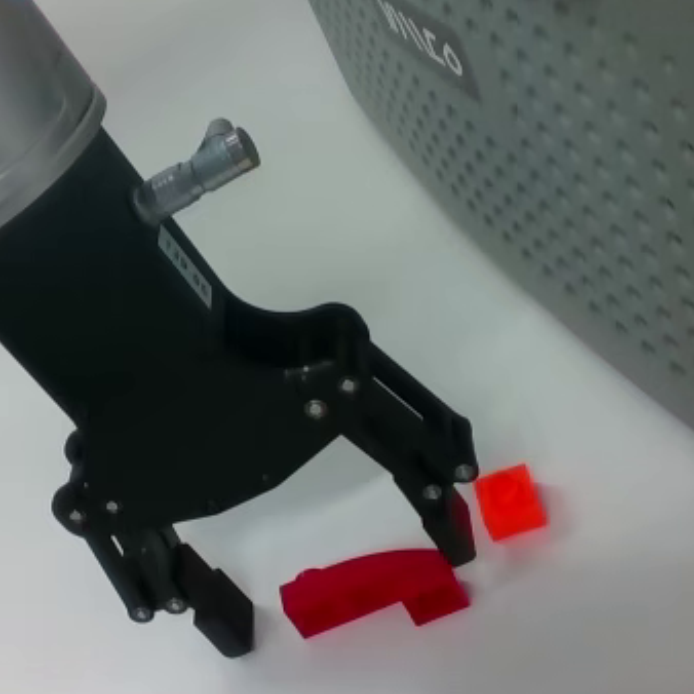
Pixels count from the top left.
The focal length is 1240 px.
1. How far away from the viewer does the curved red block sit? [cm] No need to be exact.
33 cm
2. i need the depth for the small orange cube
[cm] No need to be exact.
33 cm
